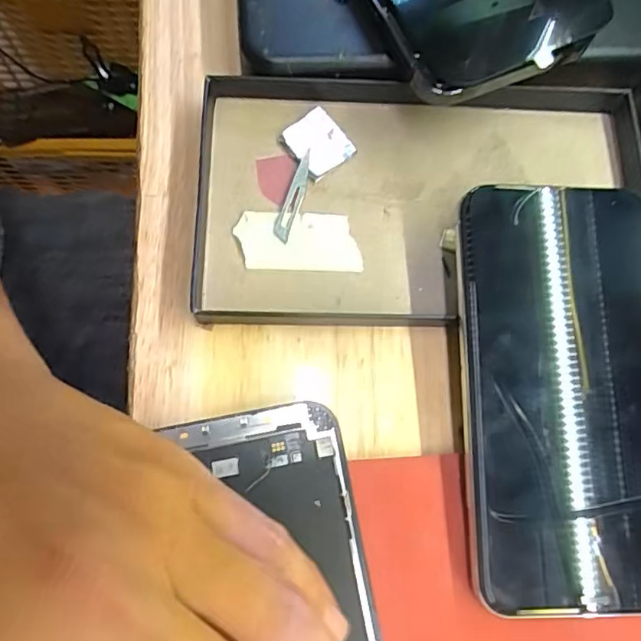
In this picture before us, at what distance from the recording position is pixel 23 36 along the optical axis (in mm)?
738

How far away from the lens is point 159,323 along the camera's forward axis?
20.5 centimetres

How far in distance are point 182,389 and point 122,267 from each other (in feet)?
0.464

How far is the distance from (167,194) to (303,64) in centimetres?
7.3

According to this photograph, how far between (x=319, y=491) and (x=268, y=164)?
0.413ft

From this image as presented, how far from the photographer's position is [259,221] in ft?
0.707

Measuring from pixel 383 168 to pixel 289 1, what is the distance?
7.6 cm

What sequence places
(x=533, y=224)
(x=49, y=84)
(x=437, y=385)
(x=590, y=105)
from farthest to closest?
(x=49, y=84), (x=590, y=105), (x=437, y=385), (x=533, y=224)

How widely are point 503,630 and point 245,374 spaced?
0.388 feet

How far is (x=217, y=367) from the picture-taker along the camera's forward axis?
0.201 m

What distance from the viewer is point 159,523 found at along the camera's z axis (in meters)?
0.134

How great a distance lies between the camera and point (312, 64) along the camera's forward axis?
8.51 inches

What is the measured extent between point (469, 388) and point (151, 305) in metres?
0.117

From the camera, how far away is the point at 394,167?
8.77 inches

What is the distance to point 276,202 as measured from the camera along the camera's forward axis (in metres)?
0.220

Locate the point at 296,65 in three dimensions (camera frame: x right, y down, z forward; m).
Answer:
(-0.009, -0.098, 0.215)

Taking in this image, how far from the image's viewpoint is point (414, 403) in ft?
0.660

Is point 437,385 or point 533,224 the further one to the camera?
point 437,385

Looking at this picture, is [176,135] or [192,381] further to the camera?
[176,135]

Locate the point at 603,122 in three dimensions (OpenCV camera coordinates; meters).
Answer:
(0.118, -0.082, 0.229)

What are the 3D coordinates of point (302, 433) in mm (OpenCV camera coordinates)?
(-6, 38, 187)

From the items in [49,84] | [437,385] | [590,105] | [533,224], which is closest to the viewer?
[533,224]
